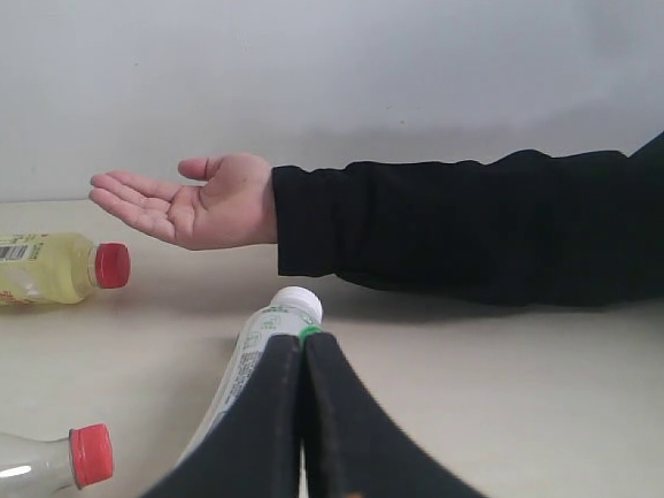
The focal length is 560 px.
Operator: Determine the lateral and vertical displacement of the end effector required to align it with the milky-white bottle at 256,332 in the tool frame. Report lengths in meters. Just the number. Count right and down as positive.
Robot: [-0.024, 0.122]
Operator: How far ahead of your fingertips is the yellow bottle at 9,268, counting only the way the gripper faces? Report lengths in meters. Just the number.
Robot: 0.336
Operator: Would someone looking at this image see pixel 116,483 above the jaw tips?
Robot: no
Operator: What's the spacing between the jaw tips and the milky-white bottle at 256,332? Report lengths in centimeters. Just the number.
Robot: 24.7
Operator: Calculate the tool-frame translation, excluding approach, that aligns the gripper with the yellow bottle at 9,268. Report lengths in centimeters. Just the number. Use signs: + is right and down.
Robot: [-23.7, 13.3]
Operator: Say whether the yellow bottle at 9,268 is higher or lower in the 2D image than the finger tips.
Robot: higher
